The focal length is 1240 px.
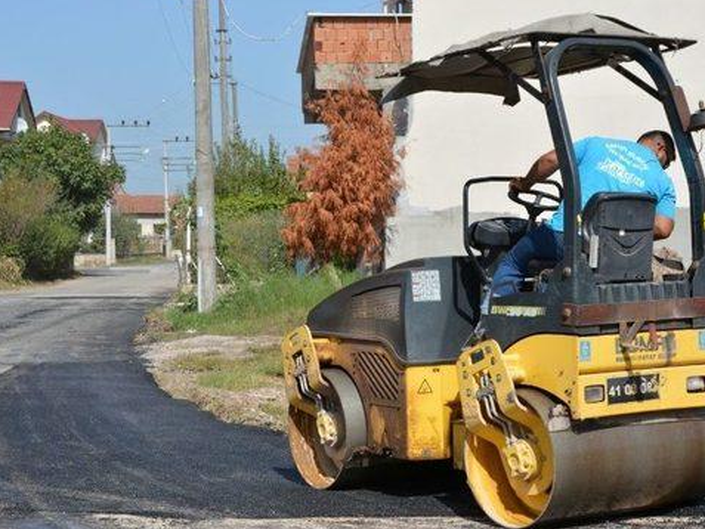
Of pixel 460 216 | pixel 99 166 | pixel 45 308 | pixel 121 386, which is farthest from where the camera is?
pixel 99 166

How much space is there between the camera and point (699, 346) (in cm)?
617

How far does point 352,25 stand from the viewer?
22138 mm

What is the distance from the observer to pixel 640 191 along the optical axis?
6.35 m

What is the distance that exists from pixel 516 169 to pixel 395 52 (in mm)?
3238

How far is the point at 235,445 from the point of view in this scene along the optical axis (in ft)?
31.3

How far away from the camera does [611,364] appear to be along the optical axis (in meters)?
5.83

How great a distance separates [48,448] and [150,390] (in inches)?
147

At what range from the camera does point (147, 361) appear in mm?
16413

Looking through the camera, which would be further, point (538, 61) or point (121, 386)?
point (121, 386)

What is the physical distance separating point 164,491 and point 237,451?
1.62m

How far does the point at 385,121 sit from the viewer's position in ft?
69.4

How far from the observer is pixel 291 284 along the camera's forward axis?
21380 mm

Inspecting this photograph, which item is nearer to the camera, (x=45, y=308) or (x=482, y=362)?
(x=482, y=362)

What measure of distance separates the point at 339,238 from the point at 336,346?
13.7 m

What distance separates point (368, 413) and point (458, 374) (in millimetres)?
978

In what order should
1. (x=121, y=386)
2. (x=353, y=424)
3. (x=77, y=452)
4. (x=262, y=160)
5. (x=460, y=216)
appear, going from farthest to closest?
(x=262, y=160)
(x=460, y=216)
(x=121, y=386)
(x=77, y=452)
(x=353, y=424)

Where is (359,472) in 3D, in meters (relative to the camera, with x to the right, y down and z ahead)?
(0.04, 1.26, 7.53)

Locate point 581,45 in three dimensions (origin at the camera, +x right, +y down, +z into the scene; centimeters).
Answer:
(116, -111, 623)

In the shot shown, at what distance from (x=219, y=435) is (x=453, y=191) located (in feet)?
38.5

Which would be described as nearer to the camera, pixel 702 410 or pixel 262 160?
pixel 702 410

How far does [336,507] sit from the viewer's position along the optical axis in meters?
7.11

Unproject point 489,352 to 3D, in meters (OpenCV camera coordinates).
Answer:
(0.68, 0.43, 6.10)
